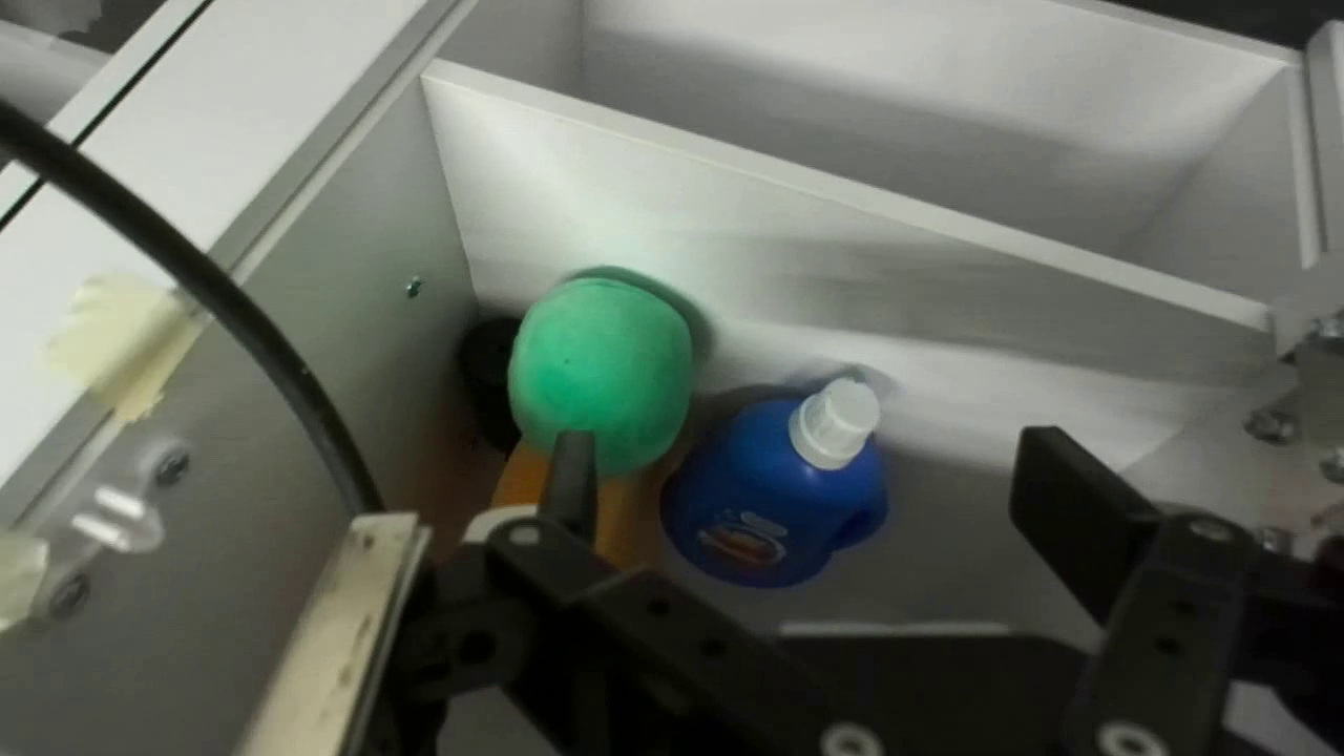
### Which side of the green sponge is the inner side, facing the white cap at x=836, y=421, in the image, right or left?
right

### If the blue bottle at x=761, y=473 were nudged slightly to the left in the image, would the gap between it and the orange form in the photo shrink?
yes

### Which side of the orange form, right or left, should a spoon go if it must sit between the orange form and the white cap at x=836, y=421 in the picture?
right

